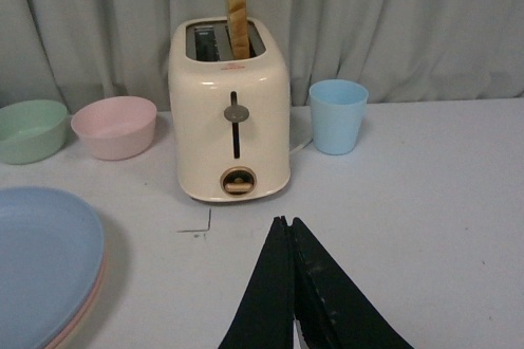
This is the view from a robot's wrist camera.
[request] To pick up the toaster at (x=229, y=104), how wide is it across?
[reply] 12.3 cm.
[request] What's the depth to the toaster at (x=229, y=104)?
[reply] 41.1 cm.
